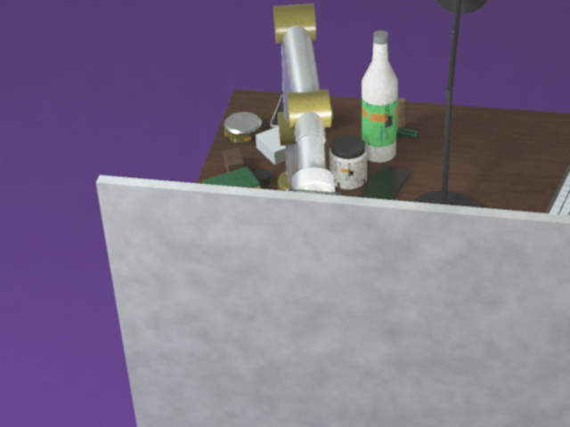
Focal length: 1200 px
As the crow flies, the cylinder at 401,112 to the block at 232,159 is 40 centimeters.
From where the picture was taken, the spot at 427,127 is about 274 centimeters away.
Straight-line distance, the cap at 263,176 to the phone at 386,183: 26 centimeters.
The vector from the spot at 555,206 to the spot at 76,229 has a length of 199 centimeters.
